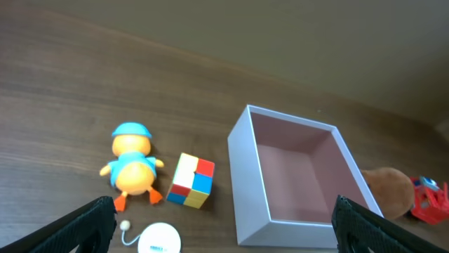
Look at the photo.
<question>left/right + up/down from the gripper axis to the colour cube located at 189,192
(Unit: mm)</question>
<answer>Left: 45 millimetres and down: 132 millimetres</answer>
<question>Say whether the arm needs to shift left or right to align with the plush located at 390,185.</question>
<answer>Right</answer>
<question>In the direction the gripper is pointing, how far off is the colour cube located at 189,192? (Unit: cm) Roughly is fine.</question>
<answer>16 centimetres</answer>
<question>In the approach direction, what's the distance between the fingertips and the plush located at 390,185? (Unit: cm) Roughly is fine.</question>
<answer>25 centimetres</answer>
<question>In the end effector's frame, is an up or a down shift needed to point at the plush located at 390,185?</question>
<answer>Down</answer>
